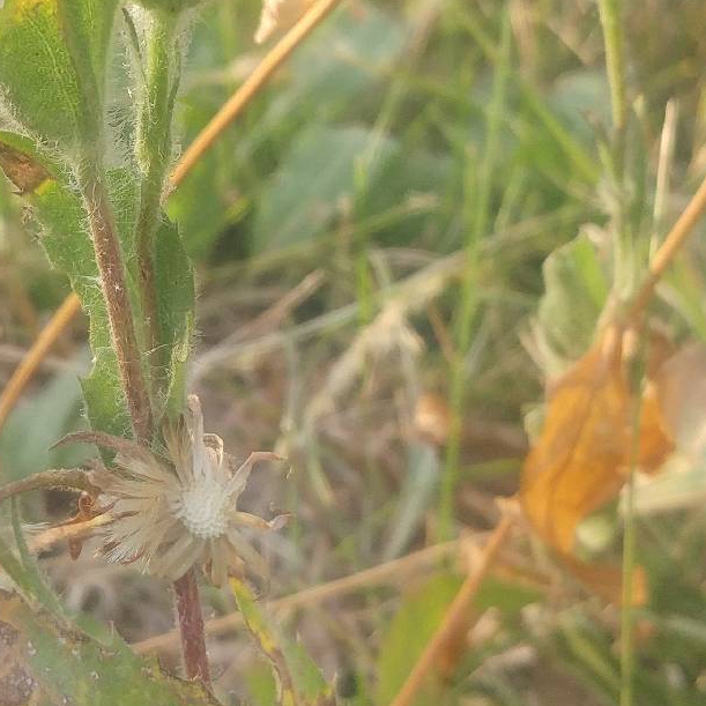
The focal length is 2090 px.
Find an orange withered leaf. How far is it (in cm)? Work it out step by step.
Location: (592, 441)
Opposite edges: (545, 542), (621, 326)
Apparent size = √((621 − 545)² + (542 − 326)²) = 229 px
Actual size ≈ 2.9 cm
Distance from the camera = focal length × actual size ÷ apparent size = 2090 × 2.9 ÷ 229 = 26.5 cm
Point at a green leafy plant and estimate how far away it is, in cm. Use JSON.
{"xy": [91, 200], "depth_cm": 16.7}
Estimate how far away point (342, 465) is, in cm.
35.5
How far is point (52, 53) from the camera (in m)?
0.16
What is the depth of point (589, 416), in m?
0.26
